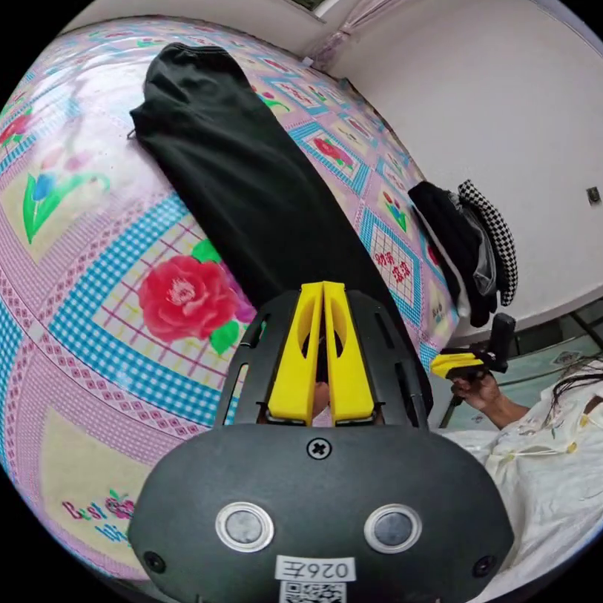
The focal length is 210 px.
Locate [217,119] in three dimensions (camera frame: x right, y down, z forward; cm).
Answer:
(-14.9, -29.5, 25.0)

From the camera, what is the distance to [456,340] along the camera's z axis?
107.5cm

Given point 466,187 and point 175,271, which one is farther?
point 466,187

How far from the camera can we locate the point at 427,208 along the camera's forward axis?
1.878ft

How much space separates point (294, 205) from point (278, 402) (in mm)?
266

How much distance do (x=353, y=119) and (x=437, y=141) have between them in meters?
0.598

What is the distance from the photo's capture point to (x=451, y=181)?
0.895 m

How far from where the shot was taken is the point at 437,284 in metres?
0.575

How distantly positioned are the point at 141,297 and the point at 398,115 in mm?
1678

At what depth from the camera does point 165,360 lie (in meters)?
0.154

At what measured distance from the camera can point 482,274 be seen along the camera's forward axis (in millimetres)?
518

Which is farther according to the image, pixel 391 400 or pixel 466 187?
pixel 466 187

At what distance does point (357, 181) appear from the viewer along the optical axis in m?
0.481

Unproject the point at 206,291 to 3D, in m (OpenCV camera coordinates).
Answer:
(-0.092, -0.009, 0.192)

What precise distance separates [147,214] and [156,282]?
3.05 inches

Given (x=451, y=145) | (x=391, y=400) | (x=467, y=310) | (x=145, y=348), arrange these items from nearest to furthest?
(x=391, y=400)
(x=145, y=348)
(x=467, y=310)
(x=451, y=145)

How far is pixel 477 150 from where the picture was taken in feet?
2.293

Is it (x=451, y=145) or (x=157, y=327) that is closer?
(x=157, y=327)

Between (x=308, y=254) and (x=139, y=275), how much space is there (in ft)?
0.637

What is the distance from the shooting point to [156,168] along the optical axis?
0.191 meters

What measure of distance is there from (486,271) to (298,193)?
66.1 cm

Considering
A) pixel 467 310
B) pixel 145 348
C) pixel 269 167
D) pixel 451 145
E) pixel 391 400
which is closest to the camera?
pixel 391 400

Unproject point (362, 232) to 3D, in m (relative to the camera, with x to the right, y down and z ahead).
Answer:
(0.121, -0.139, 0.393)
